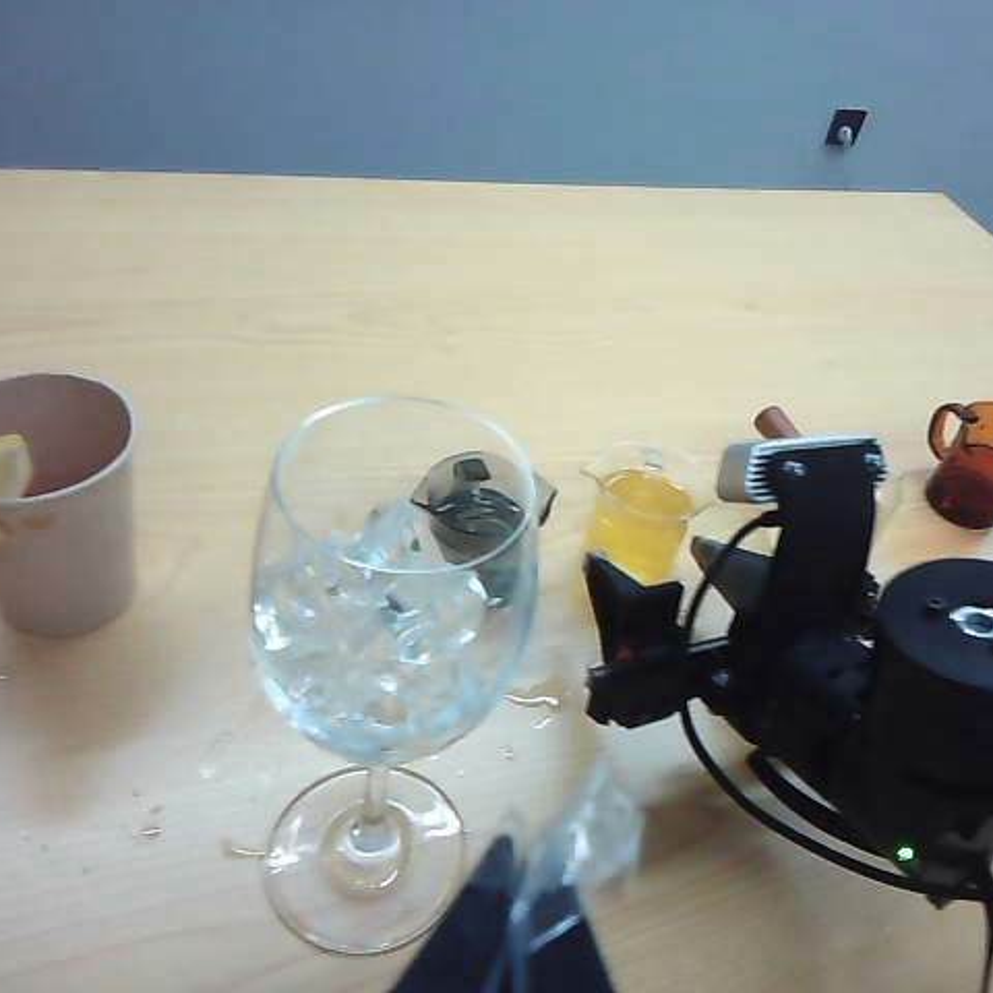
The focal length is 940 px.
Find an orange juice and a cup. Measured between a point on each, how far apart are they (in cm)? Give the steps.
Orange juice: at (644, 507), depth ~ 48.8 cm
Cup: at (61, 574), depth ~ 37.3 cm
Gap in the image plane ~ 23.6 cm
Depth gap = 48.8 - 37.3 = 11.5 cm
Distance = sqrt(gap in the image plane**2 + depth gap**2) = sqrt(23.6**2 + 11.5**2) = 26.3 cm
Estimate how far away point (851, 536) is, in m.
0.362
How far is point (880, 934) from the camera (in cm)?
38.8
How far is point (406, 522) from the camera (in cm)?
26.9
